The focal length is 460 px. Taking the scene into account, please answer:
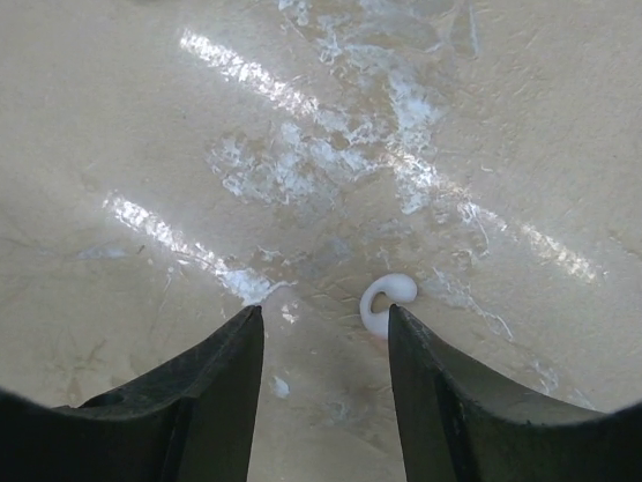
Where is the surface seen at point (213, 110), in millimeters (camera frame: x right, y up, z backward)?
(-46, 56, -197)

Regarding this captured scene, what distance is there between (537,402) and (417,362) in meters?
0.031

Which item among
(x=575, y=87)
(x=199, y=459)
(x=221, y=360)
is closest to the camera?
(x=199, y=459)

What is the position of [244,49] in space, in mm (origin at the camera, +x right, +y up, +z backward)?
(-32, 80, -194)

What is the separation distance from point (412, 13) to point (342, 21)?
0.093ft

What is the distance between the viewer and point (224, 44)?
0.640 feet

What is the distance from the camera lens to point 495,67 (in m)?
0.182

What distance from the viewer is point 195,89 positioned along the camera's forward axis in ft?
0.648

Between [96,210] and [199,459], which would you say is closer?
[199,459]

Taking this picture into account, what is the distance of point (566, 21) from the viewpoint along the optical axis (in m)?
0.178

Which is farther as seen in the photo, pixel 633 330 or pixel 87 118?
pixel 87 118

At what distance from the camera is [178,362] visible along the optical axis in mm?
95

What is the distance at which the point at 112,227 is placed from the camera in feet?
0.674

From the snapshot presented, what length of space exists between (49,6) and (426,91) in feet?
0.554

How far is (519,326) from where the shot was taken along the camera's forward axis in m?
0.185

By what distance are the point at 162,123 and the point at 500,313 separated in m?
0.166

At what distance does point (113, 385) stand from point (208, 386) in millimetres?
155

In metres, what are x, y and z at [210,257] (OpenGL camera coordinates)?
(-0.048, -0.007, -0.200)

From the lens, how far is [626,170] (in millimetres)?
177

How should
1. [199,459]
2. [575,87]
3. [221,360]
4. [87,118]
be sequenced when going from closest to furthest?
1. [199,459]
2. [221,360]
3. [575,87]
4. [87,118]

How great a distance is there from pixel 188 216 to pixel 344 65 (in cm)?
9.2

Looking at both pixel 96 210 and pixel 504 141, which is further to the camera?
pixel 96 210

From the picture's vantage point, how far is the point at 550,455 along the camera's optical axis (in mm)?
45
